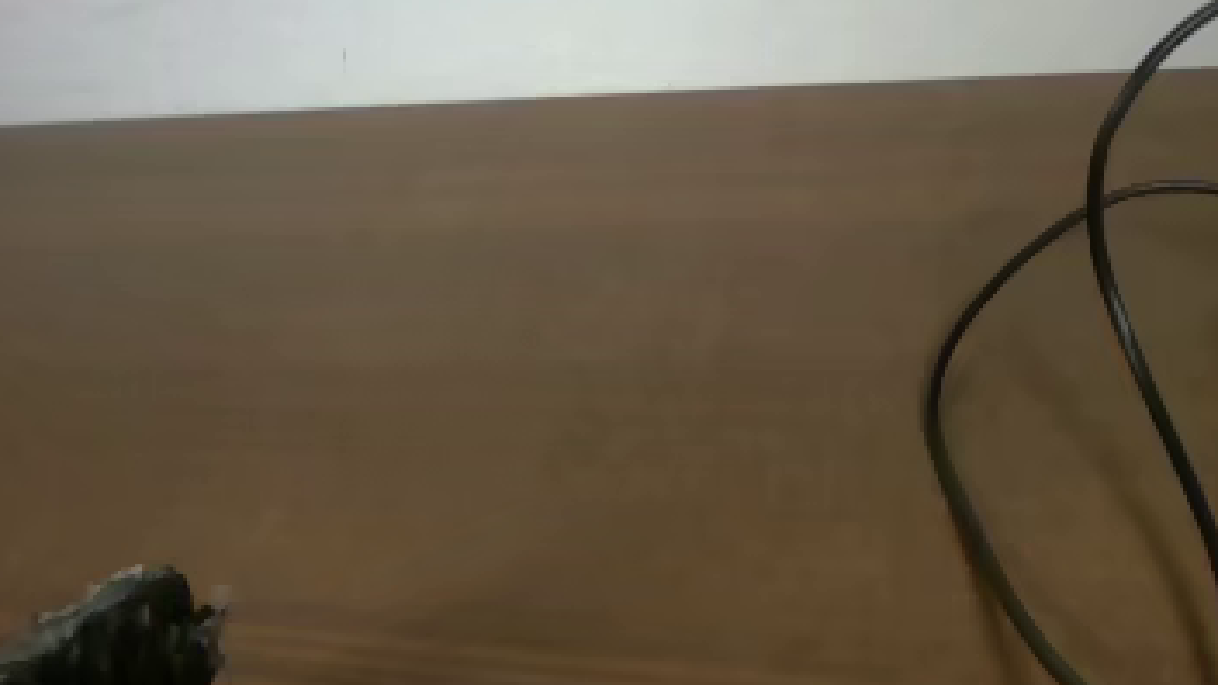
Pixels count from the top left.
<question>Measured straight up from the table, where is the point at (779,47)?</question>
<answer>2.4 cm.</answer>
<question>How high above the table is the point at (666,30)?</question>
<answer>3.8 cm.</answer>
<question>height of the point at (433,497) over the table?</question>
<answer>0.0 cm.</answer>
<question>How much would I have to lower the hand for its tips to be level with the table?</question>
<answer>17.3 cm.</answer>
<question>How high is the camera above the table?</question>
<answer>25.0 cm.</answer>
